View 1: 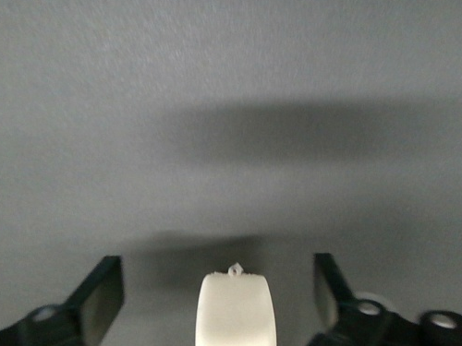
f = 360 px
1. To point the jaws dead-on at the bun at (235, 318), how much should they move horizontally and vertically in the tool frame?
8mm to the right / 3mm down
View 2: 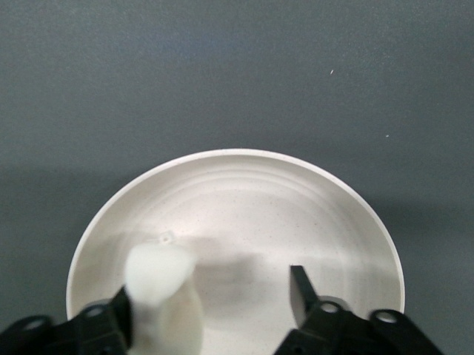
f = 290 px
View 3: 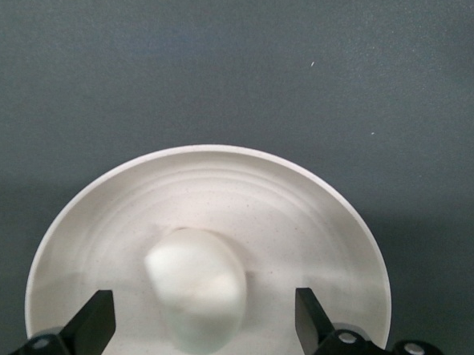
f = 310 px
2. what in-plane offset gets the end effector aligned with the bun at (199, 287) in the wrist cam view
5mm to the left / 4mm up
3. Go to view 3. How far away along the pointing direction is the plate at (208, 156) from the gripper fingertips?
about 6mm
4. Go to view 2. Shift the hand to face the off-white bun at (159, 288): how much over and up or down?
28mm to the left / 12mm up
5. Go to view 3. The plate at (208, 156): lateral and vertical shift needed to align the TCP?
1mm to the right / 80mm up
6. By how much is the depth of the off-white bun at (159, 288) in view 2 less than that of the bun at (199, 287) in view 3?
45mm
